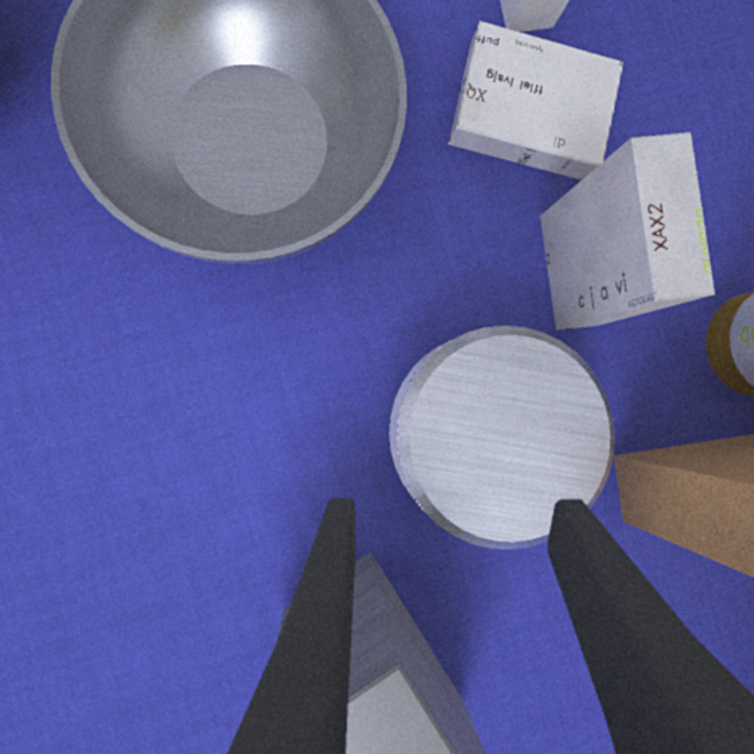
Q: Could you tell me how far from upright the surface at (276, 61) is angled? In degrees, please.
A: 58
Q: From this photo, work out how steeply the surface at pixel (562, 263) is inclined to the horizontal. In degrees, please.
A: 90
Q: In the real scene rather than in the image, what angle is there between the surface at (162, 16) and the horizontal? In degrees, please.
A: 49
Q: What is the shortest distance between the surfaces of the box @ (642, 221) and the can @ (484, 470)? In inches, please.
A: 0.5
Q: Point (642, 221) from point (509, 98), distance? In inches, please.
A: 3.7
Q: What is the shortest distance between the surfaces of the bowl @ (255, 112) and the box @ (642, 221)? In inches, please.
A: 2.7
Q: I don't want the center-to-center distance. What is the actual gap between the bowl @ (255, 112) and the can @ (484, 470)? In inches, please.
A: 2.2
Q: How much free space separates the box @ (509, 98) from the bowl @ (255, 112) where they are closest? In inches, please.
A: 1.2
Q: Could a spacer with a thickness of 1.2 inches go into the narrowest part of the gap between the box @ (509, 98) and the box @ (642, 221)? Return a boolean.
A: False
